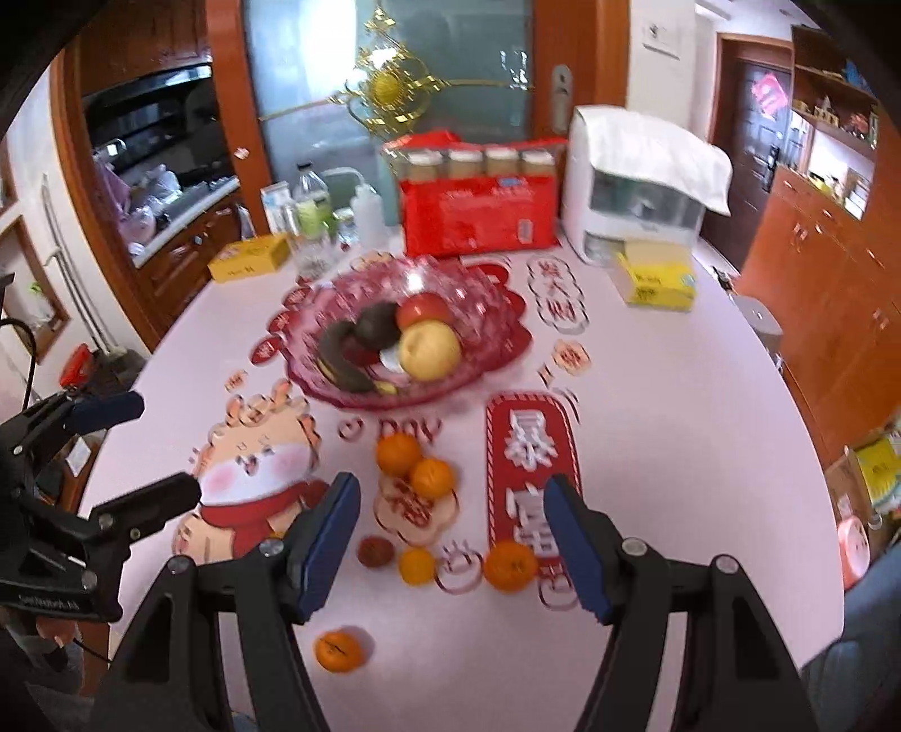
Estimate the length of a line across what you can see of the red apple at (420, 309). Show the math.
True size ≈ 6.5 cm
Edges: (397, 313), (448, 306)
Apparent size = √((448 - 397)² + (313 - 306)²) = 51 px
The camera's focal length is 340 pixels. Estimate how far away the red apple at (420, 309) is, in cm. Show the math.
Depth = focal length · true size / apparent size = 340 · 6.5 / 51 = 43.3 cm
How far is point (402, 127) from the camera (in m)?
0.561
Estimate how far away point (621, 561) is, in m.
0.071
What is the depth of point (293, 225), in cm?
64.3
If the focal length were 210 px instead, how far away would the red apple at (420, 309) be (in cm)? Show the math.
Depth = focal length · true size / apparent size = 210 · 6.5 / 51 = 26.8 cm
